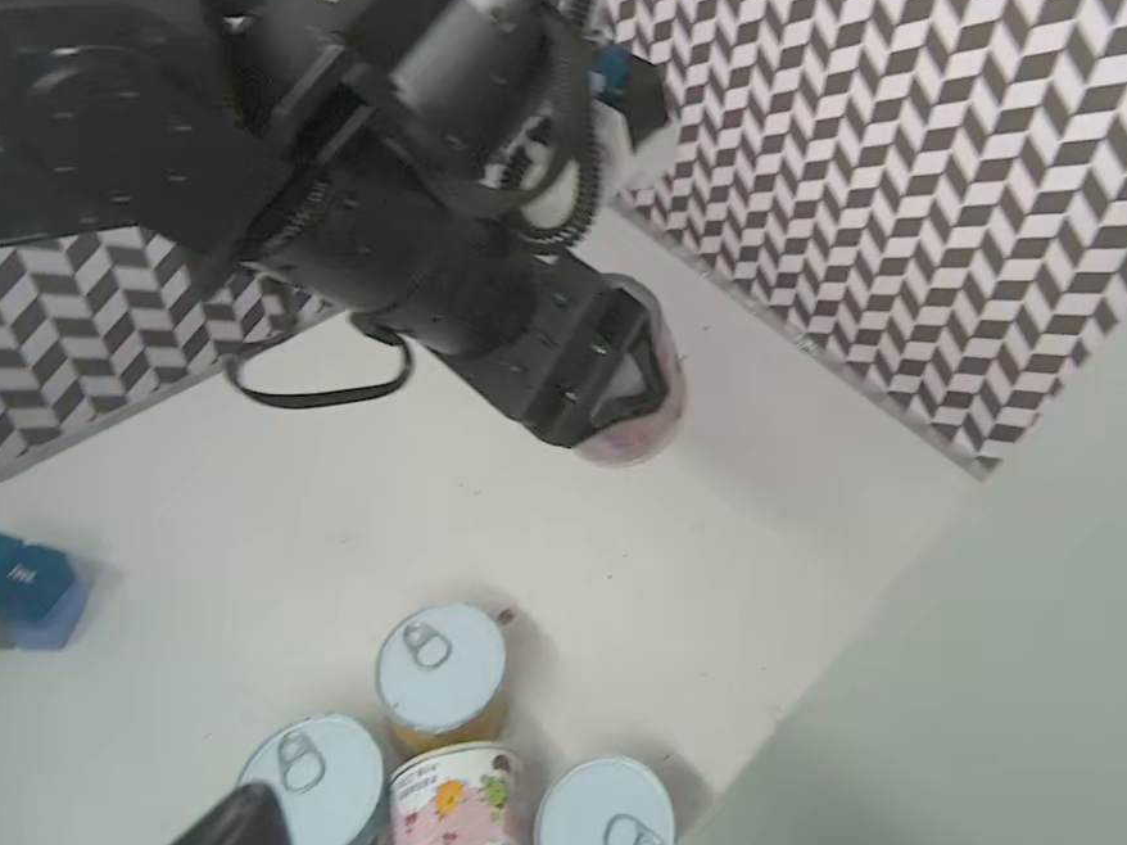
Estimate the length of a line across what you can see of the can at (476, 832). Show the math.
Physical size ≈ 7.0 cm
Endpoints: (392, 839), (528, 829)
Size in pixels = √((528 - 392)² + (839 - 829)²) = 136 px
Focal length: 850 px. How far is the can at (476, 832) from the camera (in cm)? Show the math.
Depth = focal length · physical size / size in pixels = 850 · 7.0 / 136 = 43.8 cm
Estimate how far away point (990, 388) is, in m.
0.70
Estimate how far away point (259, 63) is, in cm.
24.4
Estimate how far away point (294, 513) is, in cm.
63.1
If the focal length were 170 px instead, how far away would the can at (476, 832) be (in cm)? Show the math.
Depth = focal length · physical size / size in pixels = 170 · 7.0 / 136 = 8.8 cm
